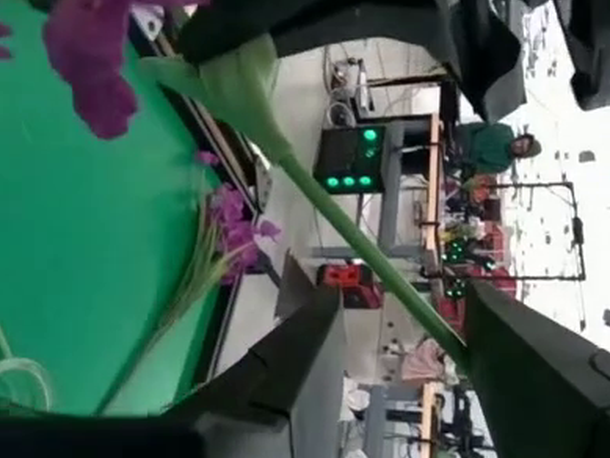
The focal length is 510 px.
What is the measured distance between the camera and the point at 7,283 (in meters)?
0.378

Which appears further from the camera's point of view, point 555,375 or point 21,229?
point 21,229

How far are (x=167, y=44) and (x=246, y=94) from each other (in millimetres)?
418

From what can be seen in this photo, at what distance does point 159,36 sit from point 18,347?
12.39 inches

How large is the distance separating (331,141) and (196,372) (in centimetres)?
403.9

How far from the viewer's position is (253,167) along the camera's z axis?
0.748 metres

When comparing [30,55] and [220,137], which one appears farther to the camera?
[220,137]

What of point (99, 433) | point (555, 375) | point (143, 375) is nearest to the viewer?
point (99, 433)

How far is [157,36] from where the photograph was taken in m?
0.516

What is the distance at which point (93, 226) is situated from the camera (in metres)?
0.458

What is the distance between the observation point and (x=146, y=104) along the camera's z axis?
53.2 cm

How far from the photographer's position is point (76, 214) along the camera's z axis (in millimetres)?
441

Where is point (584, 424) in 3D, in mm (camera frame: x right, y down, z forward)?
(34, 24, 59)

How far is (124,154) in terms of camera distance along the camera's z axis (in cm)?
50.0

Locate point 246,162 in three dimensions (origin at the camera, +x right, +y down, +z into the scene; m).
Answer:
(-0.080, -0.095, 0.727)

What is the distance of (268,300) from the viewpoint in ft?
10.121

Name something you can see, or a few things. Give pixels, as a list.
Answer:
- green stem [364, 250]

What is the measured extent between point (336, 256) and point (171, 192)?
3664 mm
